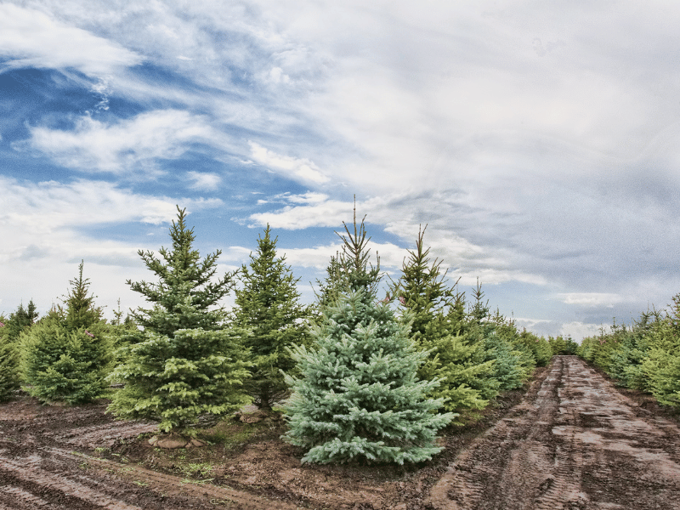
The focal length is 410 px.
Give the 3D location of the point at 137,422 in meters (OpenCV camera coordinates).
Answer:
(-7.02, 5.81, 14.21)

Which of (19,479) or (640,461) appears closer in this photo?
(19,479)

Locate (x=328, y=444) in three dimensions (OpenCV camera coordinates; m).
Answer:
(-0.23, 3.74, 8.09)

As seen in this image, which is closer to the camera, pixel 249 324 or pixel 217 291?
pixel 217 291

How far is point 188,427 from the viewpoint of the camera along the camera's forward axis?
35.2ft

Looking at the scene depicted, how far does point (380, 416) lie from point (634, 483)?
6.02 metres

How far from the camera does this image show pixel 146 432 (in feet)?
40.4

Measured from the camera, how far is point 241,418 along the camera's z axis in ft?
44.9

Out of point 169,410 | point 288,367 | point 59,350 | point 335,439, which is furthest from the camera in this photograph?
point 59,350

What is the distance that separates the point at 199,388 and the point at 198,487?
2642 millimetres

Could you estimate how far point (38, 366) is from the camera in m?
17.3

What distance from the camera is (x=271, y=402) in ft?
51.0

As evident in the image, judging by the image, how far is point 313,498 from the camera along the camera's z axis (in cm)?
738

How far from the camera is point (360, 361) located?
8703 mm

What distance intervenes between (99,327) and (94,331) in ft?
1.72

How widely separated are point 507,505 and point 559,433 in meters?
7.79

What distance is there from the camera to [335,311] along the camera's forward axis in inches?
370

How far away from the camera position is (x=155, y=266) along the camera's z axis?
35.7 ft

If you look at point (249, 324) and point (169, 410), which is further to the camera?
point (249, 324)

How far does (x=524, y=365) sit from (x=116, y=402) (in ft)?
105

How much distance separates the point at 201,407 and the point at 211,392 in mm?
428

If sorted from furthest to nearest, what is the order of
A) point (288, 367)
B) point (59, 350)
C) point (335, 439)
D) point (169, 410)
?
1. point (59, 350)
2. point (288, 367)
3. point (169, 410)
4. point (335, 439)

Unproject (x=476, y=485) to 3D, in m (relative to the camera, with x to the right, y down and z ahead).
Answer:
(2.81, 4.76, 8.46)
